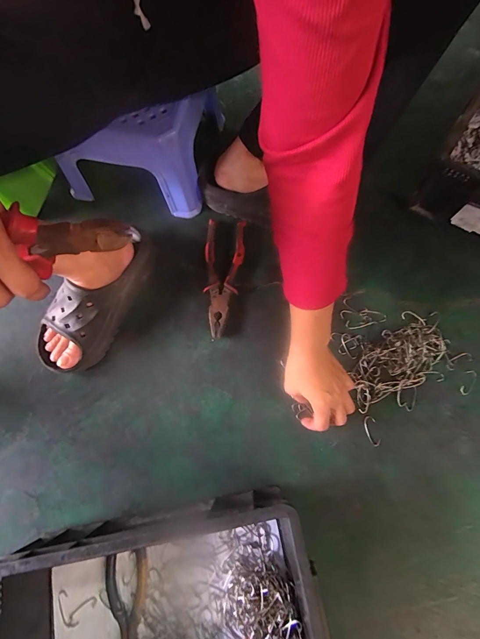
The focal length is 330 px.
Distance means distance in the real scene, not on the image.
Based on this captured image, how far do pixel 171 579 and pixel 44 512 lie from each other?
0.196 m

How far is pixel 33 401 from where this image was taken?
49.7 cm

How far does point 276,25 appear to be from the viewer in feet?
0.599

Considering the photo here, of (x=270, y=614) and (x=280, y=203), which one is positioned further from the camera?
(x=270, y=614)

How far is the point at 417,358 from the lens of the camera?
47.9 cm

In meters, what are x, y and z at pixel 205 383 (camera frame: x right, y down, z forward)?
(-0.052, 0.097, 0.497)

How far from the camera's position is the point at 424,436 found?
466 millimetres

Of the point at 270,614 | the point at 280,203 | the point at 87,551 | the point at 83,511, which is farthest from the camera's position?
the point at 83,511

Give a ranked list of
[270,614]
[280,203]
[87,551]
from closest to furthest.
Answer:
1. [280,203]
2. [87,551]
3. [270,614]

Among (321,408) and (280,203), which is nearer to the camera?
(280,203)

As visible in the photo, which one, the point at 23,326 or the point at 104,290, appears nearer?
the point at 104,290

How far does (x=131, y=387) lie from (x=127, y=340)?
0.073m

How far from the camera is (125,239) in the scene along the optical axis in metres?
0.258

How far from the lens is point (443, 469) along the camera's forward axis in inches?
17.81

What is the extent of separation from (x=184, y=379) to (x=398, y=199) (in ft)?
1.528

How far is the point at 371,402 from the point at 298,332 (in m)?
0.180

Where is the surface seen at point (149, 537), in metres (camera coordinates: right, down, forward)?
(-0.093, 0.225, 0.337)

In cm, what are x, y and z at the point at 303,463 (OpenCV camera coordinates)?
(9.0, 20.2, 45.9)

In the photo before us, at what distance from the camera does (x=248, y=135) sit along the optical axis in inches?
17.57

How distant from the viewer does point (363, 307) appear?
1.678 feet

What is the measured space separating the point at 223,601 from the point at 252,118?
2.040ft

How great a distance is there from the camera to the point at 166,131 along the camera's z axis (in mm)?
441

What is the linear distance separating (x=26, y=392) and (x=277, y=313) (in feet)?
1.321
